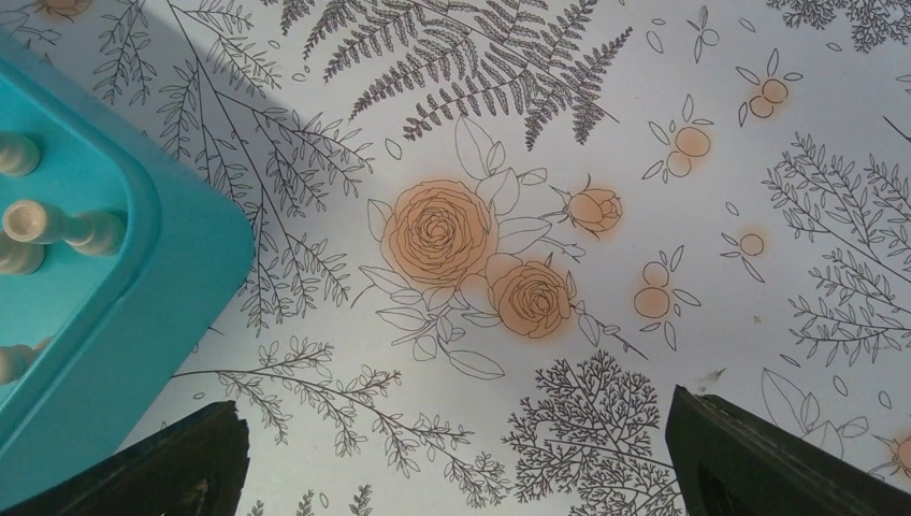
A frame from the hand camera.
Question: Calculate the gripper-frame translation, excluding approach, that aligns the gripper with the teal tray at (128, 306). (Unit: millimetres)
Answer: 87mm to the left and 11mm up

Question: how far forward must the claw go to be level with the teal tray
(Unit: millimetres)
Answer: 27mm

